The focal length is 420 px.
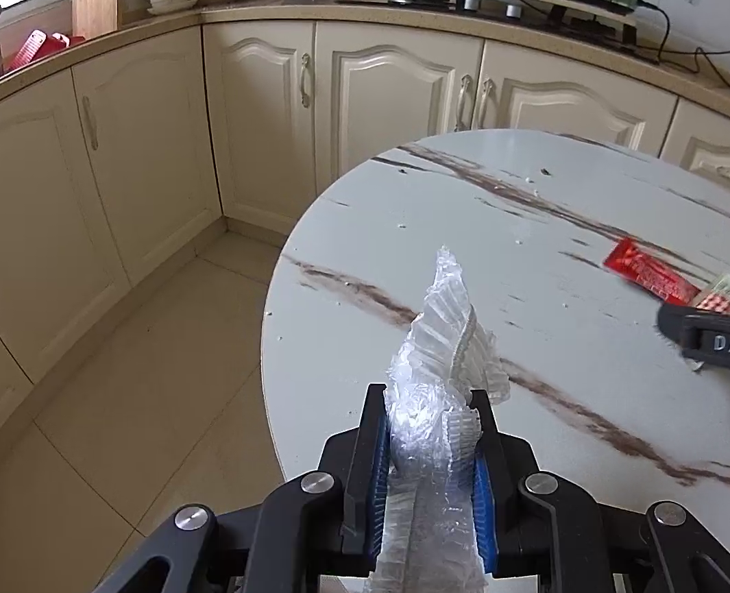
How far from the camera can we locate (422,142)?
442mm

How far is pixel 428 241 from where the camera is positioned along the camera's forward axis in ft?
1.00

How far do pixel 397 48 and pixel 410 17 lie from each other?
8.2 centimetres

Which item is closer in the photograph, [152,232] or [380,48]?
[380,48]

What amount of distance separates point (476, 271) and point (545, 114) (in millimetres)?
729

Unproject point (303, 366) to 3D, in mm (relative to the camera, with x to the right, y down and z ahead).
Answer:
(-31, 35, 219)

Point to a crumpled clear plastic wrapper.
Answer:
[437, 402]

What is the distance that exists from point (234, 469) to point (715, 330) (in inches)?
37.50

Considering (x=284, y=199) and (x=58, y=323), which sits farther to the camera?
(x=284, y=199)

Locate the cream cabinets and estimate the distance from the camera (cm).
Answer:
(79,170), 92.2 cm

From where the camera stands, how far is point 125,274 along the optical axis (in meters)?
1.20

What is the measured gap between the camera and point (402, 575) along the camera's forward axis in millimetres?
87

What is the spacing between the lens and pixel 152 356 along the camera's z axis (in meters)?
1.15

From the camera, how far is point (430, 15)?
809 millimetres

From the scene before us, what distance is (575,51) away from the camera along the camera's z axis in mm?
713

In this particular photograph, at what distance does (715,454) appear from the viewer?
0.554 ft

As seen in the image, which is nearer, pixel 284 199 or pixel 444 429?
pixel 444 429

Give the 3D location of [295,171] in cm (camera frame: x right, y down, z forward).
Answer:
(-21.0, -36.5, 126.4)

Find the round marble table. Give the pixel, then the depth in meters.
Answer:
(560, 238), 0.315 meters

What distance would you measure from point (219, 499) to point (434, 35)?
1.10 metres
